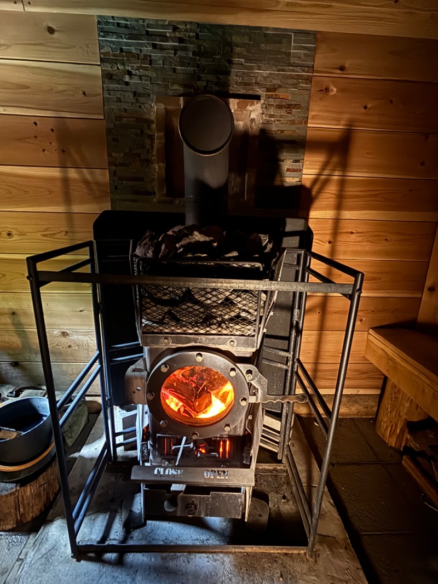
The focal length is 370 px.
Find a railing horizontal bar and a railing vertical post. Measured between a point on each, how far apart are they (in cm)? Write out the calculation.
Railing horizontal bar: pixel (195, 282), depth ≈ 90.7 cm
Railing vertical post: pixel (52, 397), depth ≈ 101.3 cm
Difference across the image ≈ 50.0 cm
Depth difference = 101.3 - 90.7 = 10.6 cm
Distance = sqrt(difference across the image^2 + depth difference^2) = sqrt(50.0^2 + 10.6^2) = 51.1 cm
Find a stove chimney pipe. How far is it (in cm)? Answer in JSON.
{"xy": [206, 158], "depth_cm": 113.2}
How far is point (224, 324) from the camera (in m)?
1.012
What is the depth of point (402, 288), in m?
1.624
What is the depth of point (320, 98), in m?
1.354
